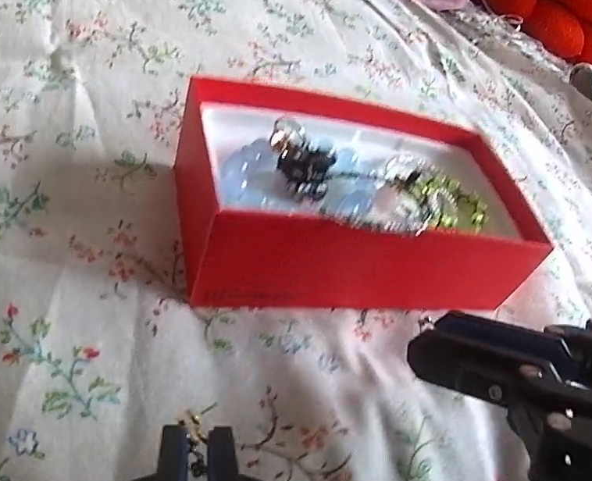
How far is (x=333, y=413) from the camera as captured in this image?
17.8 cm

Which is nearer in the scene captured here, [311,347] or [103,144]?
[311,347]

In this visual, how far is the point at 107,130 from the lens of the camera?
9.63 inches

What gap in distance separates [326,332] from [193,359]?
6.1 centimetres

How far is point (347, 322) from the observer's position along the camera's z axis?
21.4 cm

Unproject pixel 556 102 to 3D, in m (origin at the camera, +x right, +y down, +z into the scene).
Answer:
(0.326, -0.179, 0.515)

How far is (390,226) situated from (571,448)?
0.109m

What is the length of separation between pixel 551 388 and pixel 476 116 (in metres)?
0.371

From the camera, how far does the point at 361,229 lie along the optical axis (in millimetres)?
181

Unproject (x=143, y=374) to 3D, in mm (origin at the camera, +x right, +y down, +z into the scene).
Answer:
(-54, 47, 160)

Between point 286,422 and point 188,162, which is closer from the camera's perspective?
point 286,422

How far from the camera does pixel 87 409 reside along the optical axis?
0.466 feet

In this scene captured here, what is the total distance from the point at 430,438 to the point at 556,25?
0.926 meters

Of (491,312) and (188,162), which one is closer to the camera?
(188,162)

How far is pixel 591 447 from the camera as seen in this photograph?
9.4 centimetres

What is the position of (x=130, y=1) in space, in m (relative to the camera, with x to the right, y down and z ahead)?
(-0.116, -0.191, 0.326)

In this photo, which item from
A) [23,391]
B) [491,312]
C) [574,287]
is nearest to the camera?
[23,391]

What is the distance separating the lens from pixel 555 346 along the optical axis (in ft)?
0.498

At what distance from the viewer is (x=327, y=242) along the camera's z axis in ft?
0.599

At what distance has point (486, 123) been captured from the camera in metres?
0.433

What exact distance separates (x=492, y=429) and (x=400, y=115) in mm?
169

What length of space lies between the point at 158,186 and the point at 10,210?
74 mm

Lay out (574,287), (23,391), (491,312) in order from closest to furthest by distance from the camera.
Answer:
(23,391) → (491,312) → (574,287)
